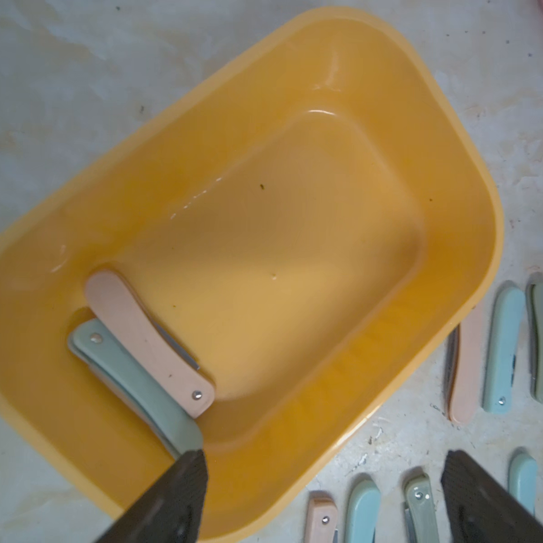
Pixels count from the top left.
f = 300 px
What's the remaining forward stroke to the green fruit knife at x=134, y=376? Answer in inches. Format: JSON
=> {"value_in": 2.8}
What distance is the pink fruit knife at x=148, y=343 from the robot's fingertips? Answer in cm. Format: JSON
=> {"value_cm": 13.0}
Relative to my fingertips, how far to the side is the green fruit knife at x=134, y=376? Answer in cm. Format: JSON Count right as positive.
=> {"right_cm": -10.3}
